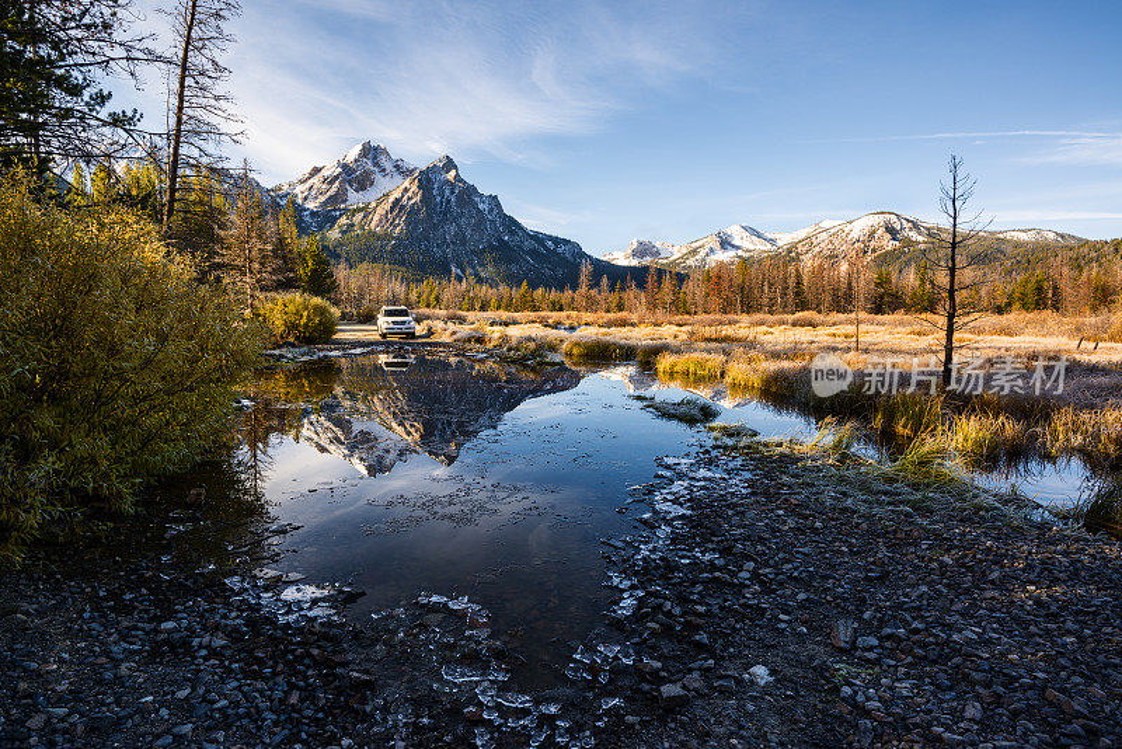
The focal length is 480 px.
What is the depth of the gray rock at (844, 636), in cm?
460.9
